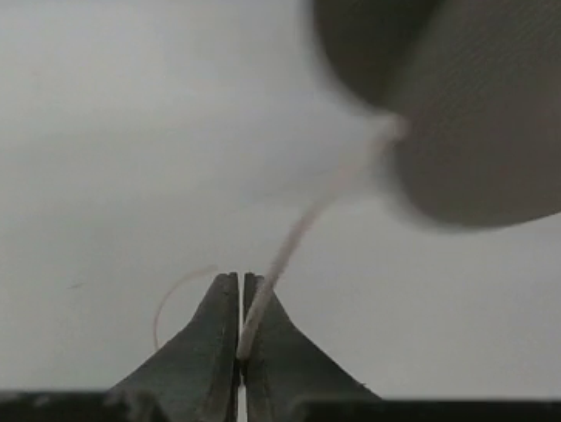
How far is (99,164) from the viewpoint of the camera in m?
0.406

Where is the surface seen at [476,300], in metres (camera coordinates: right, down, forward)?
(0.157, 0.072, 0.493)

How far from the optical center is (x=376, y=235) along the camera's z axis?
1.564 feet

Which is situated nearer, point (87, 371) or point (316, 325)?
point (87, 371)

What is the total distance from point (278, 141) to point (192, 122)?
6.9cm

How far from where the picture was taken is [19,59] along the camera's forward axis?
409 mm

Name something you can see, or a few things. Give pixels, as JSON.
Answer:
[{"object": "hair-fine cable", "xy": [302, 223]}, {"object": "spool", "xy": [549, 30]}]

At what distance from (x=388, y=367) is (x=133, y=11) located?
0.328 meters

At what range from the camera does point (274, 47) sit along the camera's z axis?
501mm

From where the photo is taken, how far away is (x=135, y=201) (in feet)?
1.337

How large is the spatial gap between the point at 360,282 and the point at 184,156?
0.525 feet

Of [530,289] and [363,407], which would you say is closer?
[363,407]

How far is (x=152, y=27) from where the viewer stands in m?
0.460

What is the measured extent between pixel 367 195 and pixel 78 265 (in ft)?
0.755

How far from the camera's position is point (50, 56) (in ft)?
1.376

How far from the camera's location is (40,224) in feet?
1.238

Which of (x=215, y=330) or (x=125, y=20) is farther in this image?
(x=125, y=20)

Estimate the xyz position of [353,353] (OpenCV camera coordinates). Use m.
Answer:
(0.051, 0.101, 0.433)
